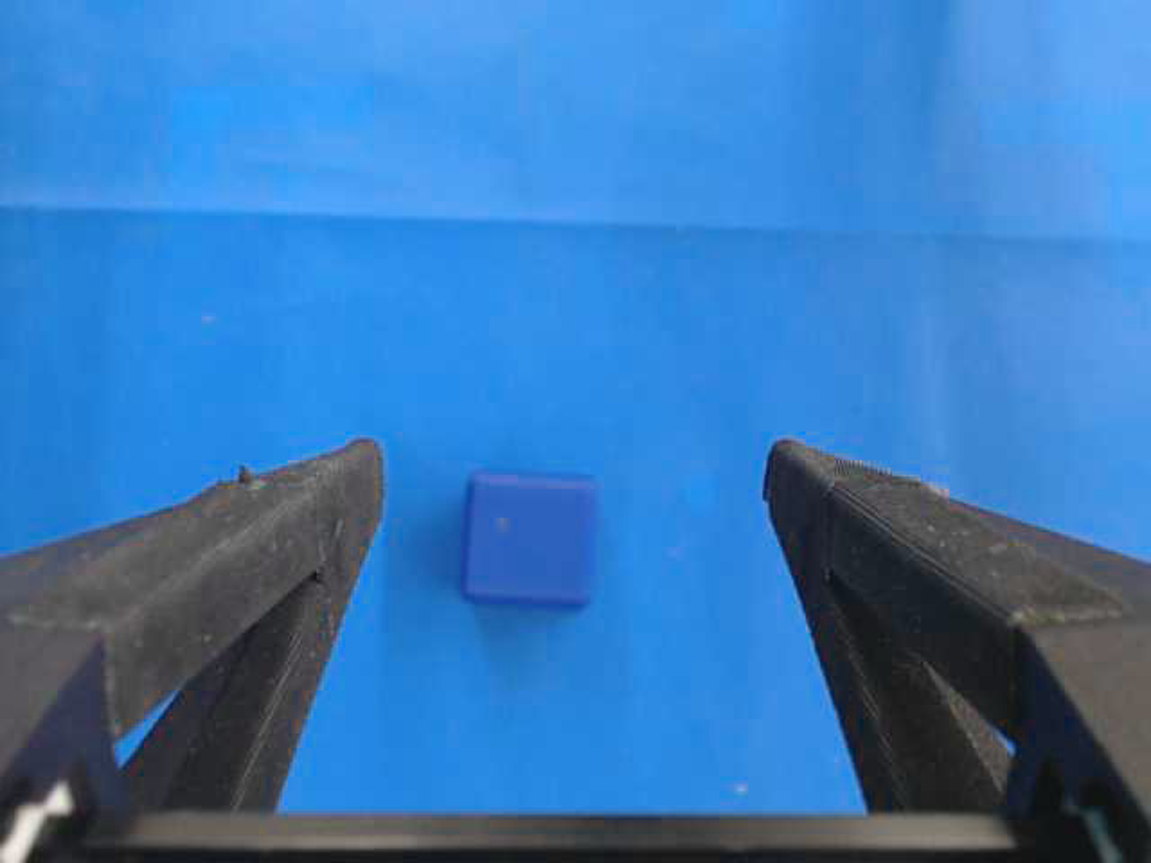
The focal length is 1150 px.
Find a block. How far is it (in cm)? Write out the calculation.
Location: (531, 536)
Edge pixels: (462, 536), (596, 542)
Size in the image = √((596 − 462)² + (542 − 536)²) = 134 px
Physical size ≈ 4.0 cm
Depth = focal length × physical size ÷ size in the image = 1150 × 4.0 ÷ 134 = 34.3 cm
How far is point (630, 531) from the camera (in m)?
0.377
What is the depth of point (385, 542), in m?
0.375
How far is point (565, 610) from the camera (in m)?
0.372
